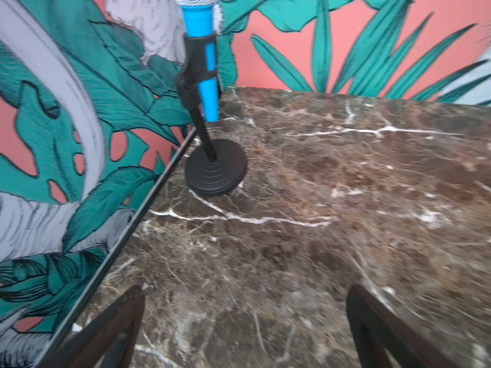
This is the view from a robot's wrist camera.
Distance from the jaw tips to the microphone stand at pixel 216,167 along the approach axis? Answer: 25.9 centimetres in the pointing direction.
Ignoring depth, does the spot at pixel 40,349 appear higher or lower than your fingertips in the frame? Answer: In the frame, the spot at pixel 40,349 appears lower than the fingertips.
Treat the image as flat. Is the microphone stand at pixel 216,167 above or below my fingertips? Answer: The microphone stand at pixel 216,167 appears above the fingertips in the image.
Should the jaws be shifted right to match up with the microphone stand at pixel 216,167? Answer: nope
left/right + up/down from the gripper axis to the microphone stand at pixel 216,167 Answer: Move 4.2 centimetres to the left and 5.5 centimetres down.
